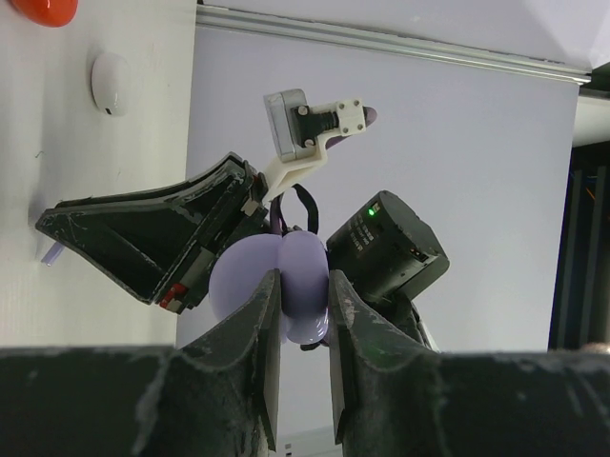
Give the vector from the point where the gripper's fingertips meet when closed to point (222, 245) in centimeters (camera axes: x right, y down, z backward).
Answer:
(-5.0, -0.9, -7.4)

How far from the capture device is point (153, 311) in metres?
0.53

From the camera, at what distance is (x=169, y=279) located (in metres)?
0.22

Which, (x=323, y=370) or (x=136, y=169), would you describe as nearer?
(x=136, y=169)

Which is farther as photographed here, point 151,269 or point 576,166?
point 576,166

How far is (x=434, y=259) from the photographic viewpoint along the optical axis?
0.780 feet

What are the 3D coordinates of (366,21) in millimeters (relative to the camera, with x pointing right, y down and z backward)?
(116, -429, -768)

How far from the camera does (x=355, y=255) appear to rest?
23.2cm

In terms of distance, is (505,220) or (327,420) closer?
(327,420)

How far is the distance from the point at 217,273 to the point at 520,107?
955 millimetres

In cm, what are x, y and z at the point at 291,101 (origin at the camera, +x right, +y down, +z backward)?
(-1.1, -7.3, -21.3)

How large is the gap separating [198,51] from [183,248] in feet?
2.22

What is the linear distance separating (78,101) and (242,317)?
252 mm

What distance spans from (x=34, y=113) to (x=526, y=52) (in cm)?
97.3

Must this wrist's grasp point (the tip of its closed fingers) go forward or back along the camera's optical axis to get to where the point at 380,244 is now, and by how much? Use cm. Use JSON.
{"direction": "forward", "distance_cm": 7.5}

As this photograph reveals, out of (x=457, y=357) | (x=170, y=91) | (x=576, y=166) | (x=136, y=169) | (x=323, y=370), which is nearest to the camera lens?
(x=457, y=357)

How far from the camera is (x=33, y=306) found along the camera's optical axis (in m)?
0.23

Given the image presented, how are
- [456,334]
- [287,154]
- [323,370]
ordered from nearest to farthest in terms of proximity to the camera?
[287,154] → [323,370] → [456,334]

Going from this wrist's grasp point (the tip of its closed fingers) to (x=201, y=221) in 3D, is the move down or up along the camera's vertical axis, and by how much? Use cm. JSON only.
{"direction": "up", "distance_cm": 2.3}

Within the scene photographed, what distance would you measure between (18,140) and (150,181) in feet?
0.89

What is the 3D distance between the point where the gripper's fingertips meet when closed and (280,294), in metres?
0.03

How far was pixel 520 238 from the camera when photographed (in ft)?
2.94

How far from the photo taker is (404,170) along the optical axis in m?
0.84

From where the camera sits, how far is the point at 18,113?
0.20m

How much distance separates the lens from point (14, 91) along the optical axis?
19.4 centimetres

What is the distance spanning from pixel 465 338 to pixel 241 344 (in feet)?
3.04

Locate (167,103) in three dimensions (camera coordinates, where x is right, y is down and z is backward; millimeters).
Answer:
(-205, -178, -528)
